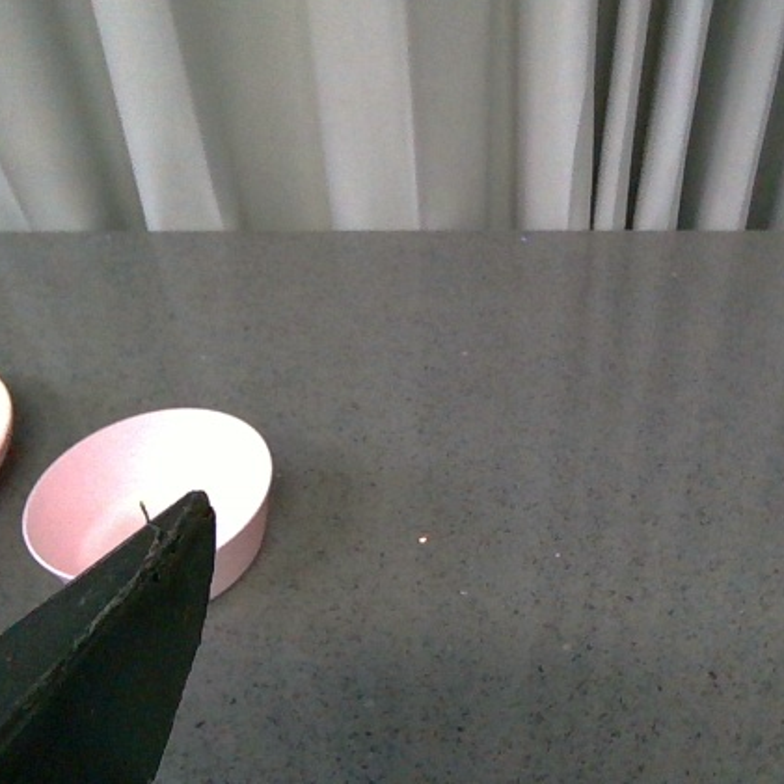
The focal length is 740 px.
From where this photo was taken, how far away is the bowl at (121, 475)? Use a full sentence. The bowl at (121, 475) lies at roughly 41.5 centimeters from the camera.
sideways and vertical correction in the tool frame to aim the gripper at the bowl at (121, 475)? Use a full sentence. To line the gripper up with the bowl at (121, 475) in its own frame, it should move 19.9 centimeters to the left and 20.1 centimeters down.
